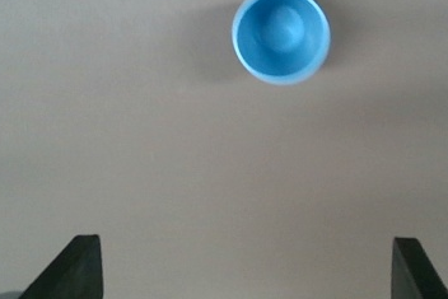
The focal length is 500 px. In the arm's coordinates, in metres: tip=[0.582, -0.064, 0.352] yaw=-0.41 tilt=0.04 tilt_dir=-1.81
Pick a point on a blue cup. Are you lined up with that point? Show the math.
Blue cup: pixel (280, 34)
Where the gripper would land: (265, 99)
Gap right in the picture ≈ 0.016 m
Gap up in the picture ≈ 0.066 m
Picture right, in the arm's axes = (cos(yaw), sin(yaw)) = (cos(-0.41), sin(-0.41)) = (0.917, -0.399)
Picture up, in the arm's axes = (-sin(yaw), cos(yaw)) = (0.399, 0.917)
Move = gap right × picture right + gap up × picture up = 0.016 × (0.917, -0.399) + 0.066 × (0.399, 0.917) = (0.041, 0.054) m
Target = tip + move = (0.582, -0.064) + (0.041, 0.054) = (0.623, -0.010) m
Distance to move = √(0.041² + 0.054²) = 0.068 m
Lined up (within 0.02 m)? 0.068 ≥ 0.02, so no
